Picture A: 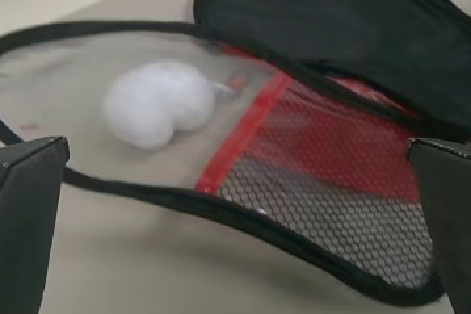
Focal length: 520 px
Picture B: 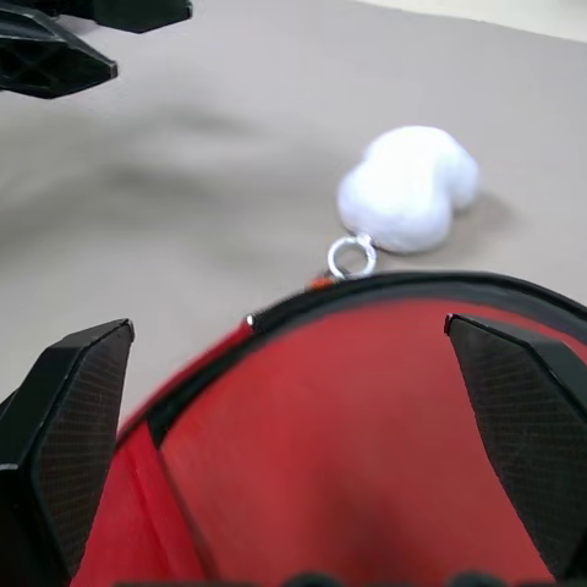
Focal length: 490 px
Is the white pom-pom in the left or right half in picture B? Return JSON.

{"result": "right"}

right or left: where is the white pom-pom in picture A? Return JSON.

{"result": "left"}

